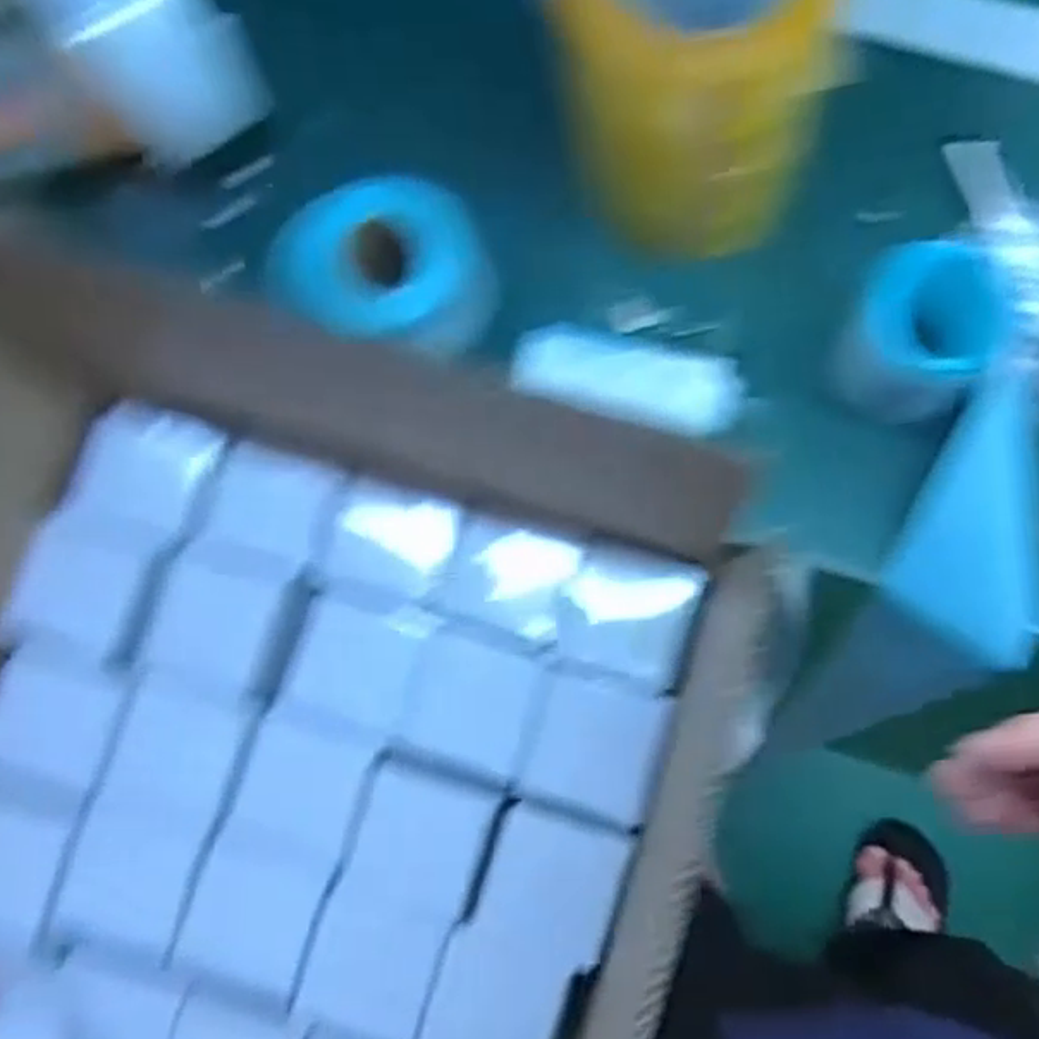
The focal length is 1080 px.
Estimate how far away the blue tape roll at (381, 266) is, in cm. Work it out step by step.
Opposite edges: (264, 270), (496, 270)
Physical size ~ 12.2 cm
Apparent size = 496 - 264 = 232 px
Depth = focal length * physical size / apparent size = 1080 * 12.2 / 232 = 56.8 cm
